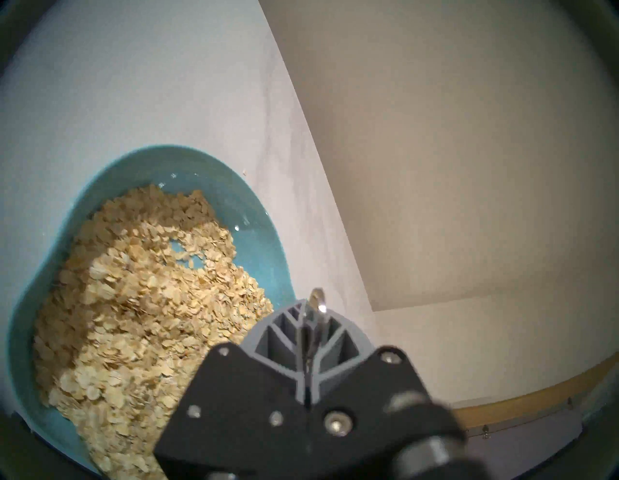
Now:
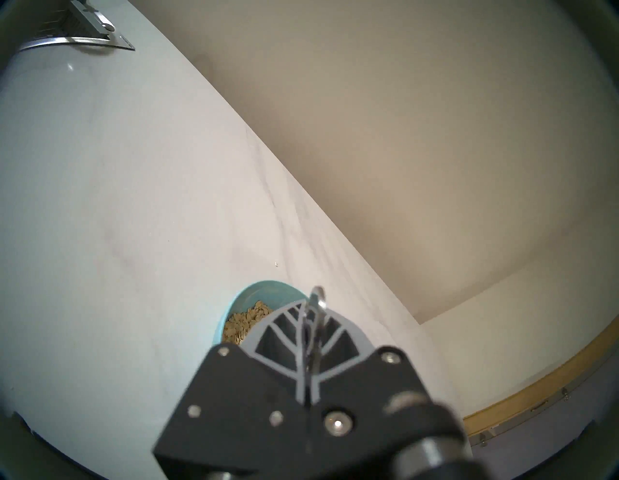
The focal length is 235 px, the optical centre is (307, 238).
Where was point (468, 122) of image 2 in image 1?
[500, 128]
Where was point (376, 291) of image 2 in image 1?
[345, 263]
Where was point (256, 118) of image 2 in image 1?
[284, 32]
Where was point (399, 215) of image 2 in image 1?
[395, 196]
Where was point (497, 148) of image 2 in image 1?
[517, 167]
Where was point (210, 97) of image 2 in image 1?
out of view
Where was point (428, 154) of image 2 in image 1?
[449, 144]
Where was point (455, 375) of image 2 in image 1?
hidden
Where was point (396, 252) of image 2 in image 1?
[377, 233]
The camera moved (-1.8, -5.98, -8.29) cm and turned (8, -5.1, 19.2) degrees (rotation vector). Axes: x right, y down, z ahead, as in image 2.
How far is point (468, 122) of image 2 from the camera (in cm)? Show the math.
Match in image 1: (500, 128)
Lens distortion: too large to triangulate
Depth by eye ≈ 79.0 cm
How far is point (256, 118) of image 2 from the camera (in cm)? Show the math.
Match in image 1: (284, 32)
Lens distortion: too large to triangulate
Depth by eye ≈ 82.3 cm
